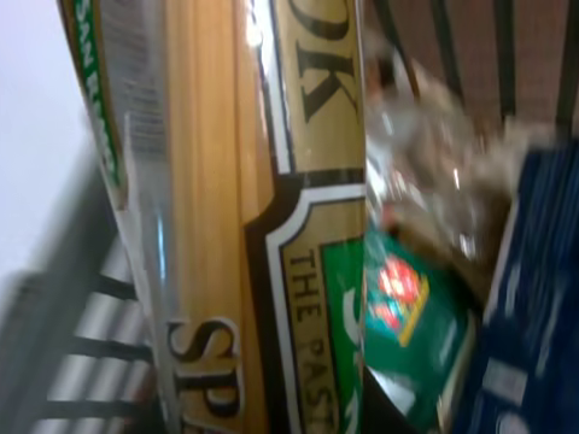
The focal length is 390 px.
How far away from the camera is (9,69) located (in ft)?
1.06

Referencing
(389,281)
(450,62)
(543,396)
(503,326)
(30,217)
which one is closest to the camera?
(543,396)

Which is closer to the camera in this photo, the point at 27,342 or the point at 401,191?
the point at 27,342

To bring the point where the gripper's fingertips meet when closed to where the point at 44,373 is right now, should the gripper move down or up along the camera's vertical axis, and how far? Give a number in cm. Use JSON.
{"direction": "down", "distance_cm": 5.1}

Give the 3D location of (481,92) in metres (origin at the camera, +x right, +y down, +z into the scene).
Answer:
(0.140, -0.091, 0.287)

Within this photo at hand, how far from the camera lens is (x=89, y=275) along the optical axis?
218 millimetres

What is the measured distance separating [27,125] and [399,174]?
326 millimetres

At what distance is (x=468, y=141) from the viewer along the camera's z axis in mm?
296

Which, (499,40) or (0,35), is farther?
(0,35)

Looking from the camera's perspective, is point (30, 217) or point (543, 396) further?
point (30, 217)

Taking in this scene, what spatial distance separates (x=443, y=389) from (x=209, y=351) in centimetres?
20.7

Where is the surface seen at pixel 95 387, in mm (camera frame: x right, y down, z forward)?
(-118, 104, 233)

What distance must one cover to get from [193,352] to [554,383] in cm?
20.0

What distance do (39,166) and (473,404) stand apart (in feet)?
1.29

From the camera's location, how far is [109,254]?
0.737 feet

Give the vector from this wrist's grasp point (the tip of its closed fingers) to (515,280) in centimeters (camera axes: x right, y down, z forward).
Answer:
(12.5, 0.0, 11.7)

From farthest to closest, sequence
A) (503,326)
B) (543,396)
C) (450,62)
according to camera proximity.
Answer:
(450,62)
(503,326)
(543,396)

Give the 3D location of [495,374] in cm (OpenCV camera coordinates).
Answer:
(10.8, 8.3, 20.7)

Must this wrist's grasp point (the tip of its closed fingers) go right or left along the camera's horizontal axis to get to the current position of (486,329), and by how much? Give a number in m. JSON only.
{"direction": "right", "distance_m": 0.112}

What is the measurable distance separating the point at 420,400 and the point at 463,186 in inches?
5.89

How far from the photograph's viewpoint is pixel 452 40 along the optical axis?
0.845ft

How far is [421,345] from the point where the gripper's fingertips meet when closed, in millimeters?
161

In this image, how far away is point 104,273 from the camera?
0.737 feet

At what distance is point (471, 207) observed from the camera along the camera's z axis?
0.910ft

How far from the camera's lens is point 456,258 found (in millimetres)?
267

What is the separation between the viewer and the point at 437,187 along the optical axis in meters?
0.29

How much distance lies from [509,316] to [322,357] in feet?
0.62
